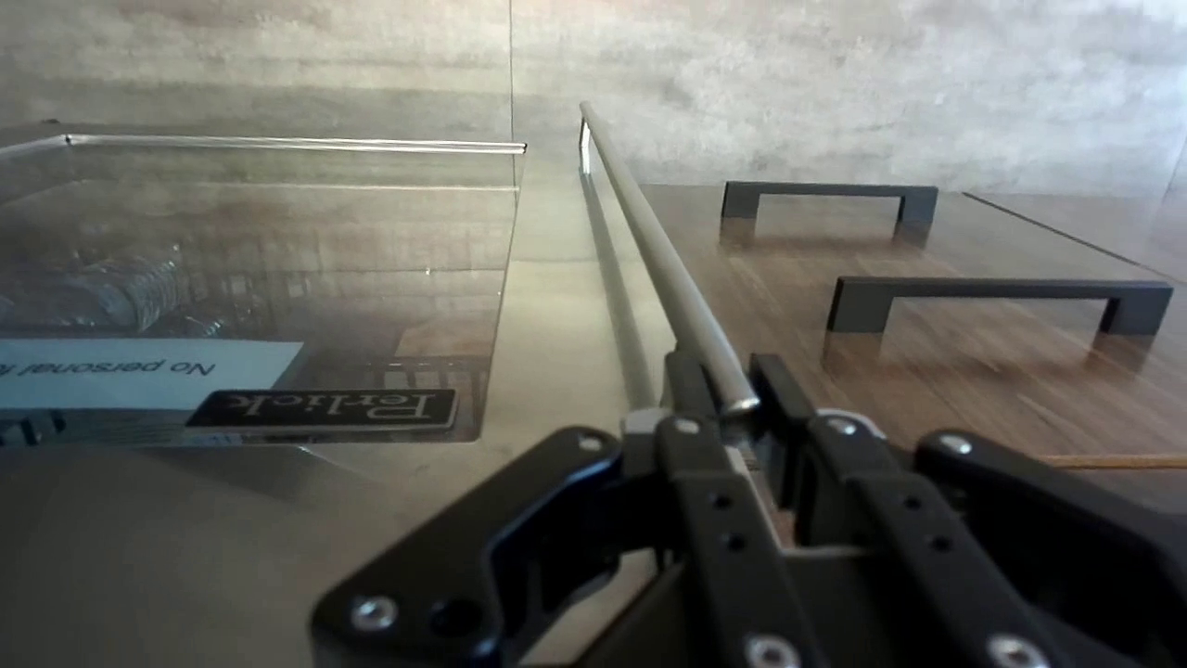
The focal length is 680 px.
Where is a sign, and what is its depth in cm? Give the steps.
Pixel: (236, 409)
Opposite edges: (196, 411), (455, 409)
Span in pixels = √((455 − 196)² + (411 − 409)²) = 259 px
Physical span ≈ 8.1 cm
Depth = focal length × physical span / span in pixels = 680 × 8.1 / 259 = 21.3 cm
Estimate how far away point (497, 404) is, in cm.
21.9
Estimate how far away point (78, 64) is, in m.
0.791
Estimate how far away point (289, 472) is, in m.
0.181
